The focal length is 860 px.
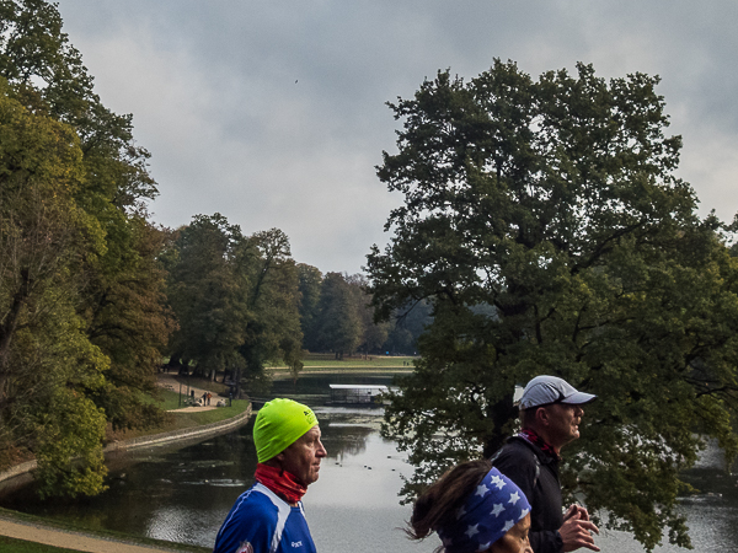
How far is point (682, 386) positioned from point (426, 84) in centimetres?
960

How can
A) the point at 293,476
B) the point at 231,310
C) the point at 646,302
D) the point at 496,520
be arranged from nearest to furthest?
the point at 496,520 < the point at 293,476 < the point at 646,302 < the point at 231,310

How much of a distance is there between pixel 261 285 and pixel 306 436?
6645 cm

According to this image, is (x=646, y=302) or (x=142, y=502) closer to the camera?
(x=646, y=302)

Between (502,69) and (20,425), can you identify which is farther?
(20,425)

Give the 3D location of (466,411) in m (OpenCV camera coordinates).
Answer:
(2.28, 3.16, 20.06)

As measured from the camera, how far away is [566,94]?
21.6 m

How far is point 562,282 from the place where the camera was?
18.3 metres

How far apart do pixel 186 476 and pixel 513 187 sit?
22.0 metres

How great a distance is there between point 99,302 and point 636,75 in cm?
2591

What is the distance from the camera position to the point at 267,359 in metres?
65.4

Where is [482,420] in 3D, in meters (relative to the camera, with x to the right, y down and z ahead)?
(2.63, 3.36, 19.92)

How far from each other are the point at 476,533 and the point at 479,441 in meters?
19.0

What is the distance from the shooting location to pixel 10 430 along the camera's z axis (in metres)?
26.8

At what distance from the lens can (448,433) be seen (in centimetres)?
2134

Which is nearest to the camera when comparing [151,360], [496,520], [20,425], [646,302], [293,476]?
[496,520]

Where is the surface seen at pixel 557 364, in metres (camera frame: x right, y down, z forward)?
(3.88, 1.83, 17.85)

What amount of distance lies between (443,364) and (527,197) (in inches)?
182

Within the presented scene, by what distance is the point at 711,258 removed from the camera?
2112 centimetres

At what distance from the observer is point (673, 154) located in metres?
21.6

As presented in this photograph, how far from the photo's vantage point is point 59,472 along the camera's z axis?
26.5 metres

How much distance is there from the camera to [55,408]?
87.5 feet

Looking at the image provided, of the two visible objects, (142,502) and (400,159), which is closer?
(400,159)
